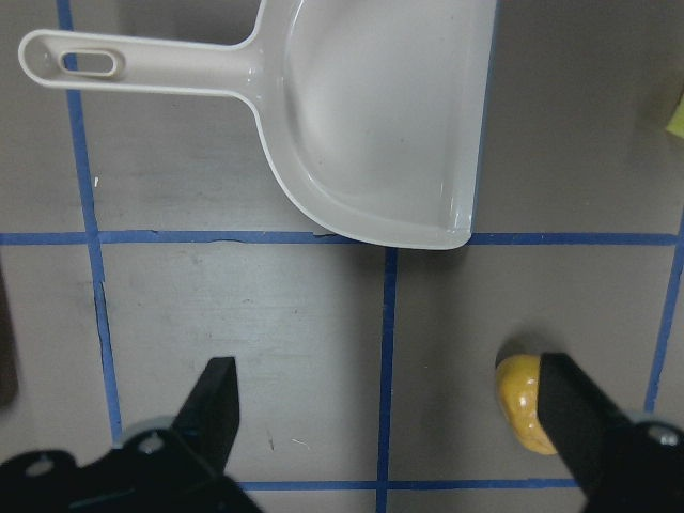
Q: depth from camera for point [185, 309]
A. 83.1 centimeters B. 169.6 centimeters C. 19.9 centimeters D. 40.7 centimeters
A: D. 40.7 centimeters
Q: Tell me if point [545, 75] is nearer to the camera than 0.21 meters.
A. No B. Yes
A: A. No
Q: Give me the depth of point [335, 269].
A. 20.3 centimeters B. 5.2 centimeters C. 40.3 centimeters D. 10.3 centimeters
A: C. 40.3 centimeters
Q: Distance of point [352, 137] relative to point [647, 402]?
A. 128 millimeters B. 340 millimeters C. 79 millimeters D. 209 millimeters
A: B. 340 millimeters
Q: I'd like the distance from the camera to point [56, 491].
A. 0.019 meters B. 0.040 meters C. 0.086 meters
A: C. 0.086 meters
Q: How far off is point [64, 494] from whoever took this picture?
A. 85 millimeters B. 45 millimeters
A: A. 85 millimeters
